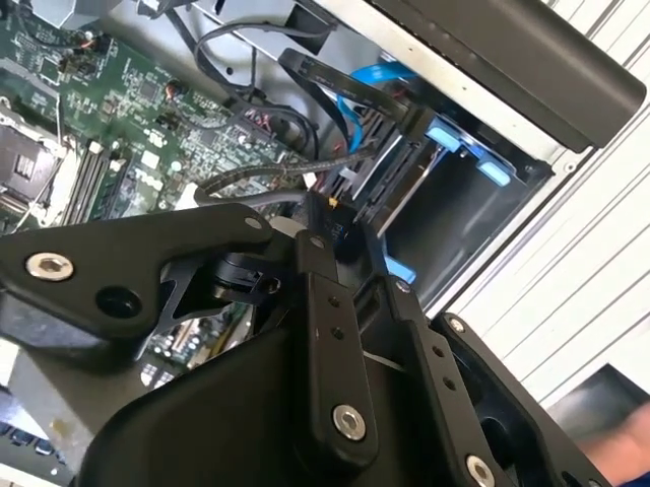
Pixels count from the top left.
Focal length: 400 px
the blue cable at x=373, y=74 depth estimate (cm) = 17.7
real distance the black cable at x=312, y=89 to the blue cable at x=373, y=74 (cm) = 5.1
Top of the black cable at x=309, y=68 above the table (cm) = 18.3
